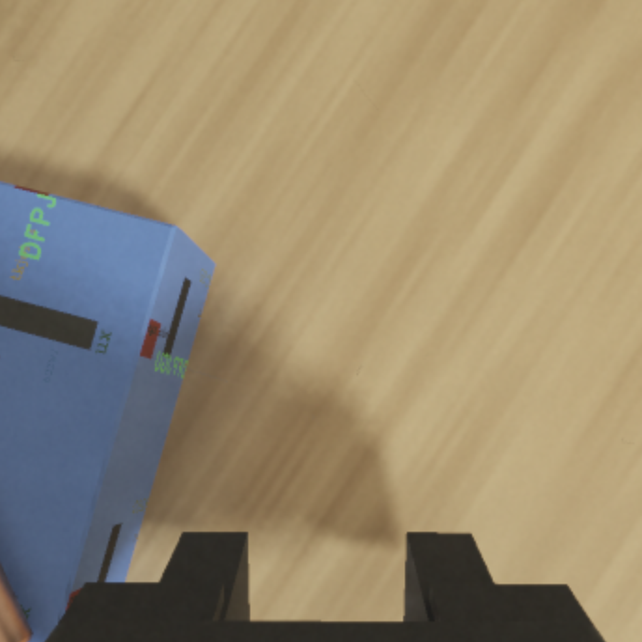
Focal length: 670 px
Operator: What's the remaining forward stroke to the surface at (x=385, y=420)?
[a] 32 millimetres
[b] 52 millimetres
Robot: [a] 32 millimetres
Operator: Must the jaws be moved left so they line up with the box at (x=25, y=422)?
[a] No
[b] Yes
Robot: [b] Yes
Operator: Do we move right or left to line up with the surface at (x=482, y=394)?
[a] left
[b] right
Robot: [b] right
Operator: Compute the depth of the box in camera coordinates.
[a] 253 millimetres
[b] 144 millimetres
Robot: [b] 144 millimetres
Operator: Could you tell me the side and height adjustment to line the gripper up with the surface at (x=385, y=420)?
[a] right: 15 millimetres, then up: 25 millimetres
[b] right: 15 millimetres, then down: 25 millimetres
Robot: [a] right: 15 millimetres, then up: 25 millimetres
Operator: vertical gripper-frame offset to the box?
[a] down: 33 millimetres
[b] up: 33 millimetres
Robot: [b] up: 33 millimetres
